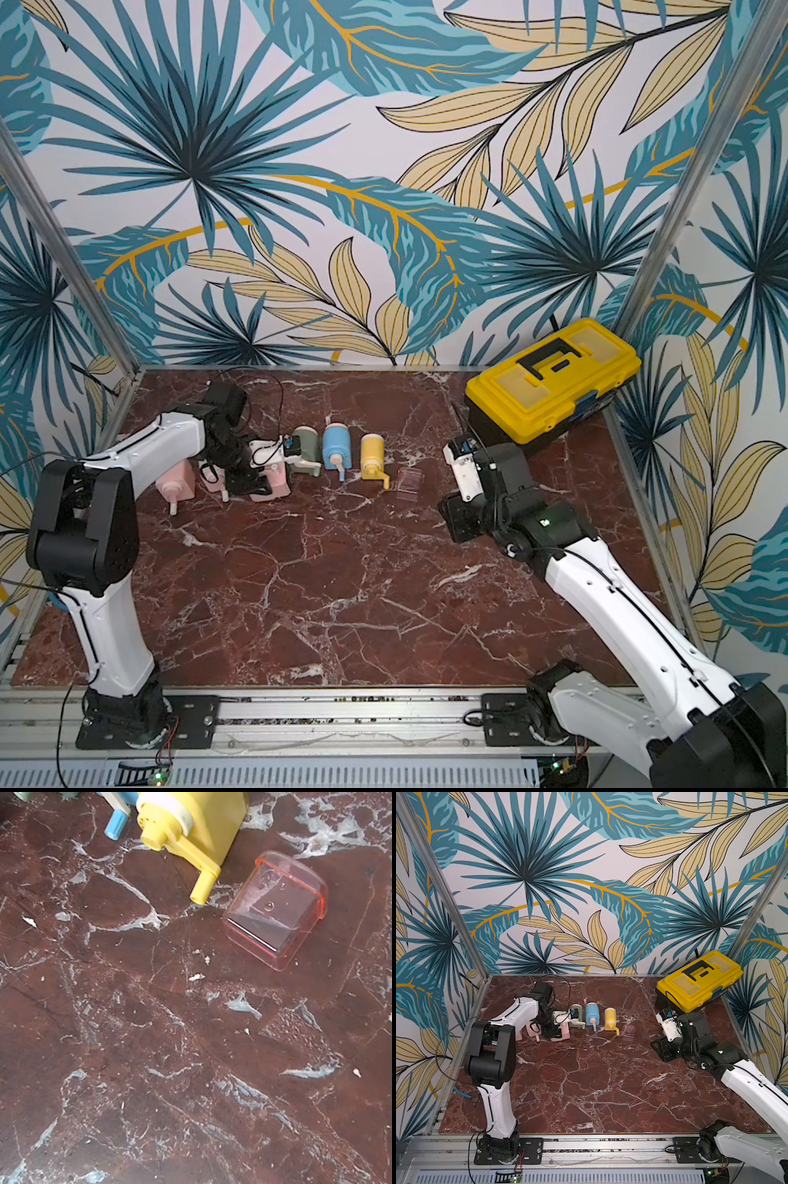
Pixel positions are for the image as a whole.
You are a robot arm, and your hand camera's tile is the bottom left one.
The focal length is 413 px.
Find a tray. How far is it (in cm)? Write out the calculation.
Location: (276, 910)
Edges: (242, 885), (310, 932)
Span in pixels = √((310 - 242)² + (932 - 885)²) = 83 px
Real span ≈ 5.4 cm
Distance = focal length × real span / span in pixels = 413 × 5.4 / 83 = 26.9 cm
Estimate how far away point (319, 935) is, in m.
0.290
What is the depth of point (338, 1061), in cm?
26.7
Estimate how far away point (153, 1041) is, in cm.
28.6
